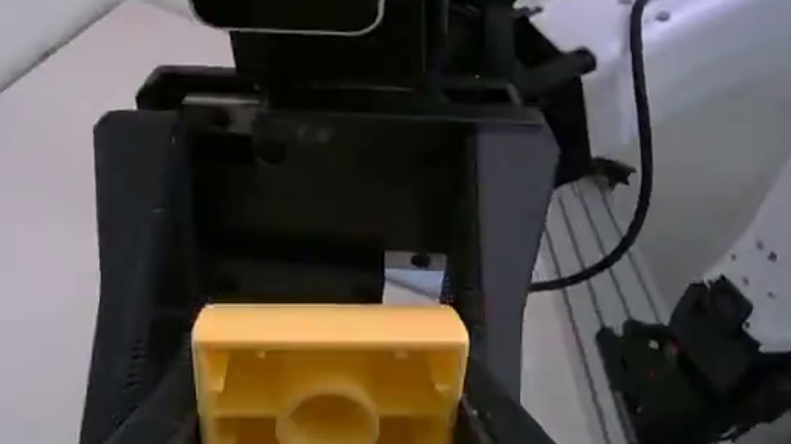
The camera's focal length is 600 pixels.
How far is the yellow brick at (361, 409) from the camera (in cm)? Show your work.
True size: about 3.1 cm
Edge pixels: (198, 409), (458, 409)
Size in the image = 458 - 198 = 260 px
Depth = focal length * true size / size in the image = 600 * 3.1 / 260 = 7.2 cm
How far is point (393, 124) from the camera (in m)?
0.14
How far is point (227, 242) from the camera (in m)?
0.16
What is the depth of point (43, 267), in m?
0.50
